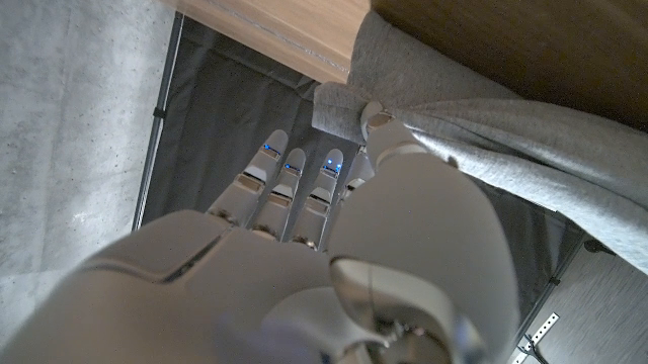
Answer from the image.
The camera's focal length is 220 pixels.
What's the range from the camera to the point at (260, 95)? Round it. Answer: The point at (260, 95) sits about 71 cm away.
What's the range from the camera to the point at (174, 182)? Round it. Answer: The point at (174, 182) sits about 77 cm away.
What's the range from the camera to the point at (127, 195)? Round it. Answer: The point at (127, 195) sits about 79 cm away.
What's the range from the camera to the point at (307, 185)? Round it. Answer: The point at (307, 185) sits about 77 cm away.
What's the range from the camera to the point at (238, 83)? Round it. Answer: The point at (238, 83) sits about 70 cm away.
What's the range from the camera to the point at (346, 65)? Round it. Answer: The point at (346, 65) sits about 42 cm away.
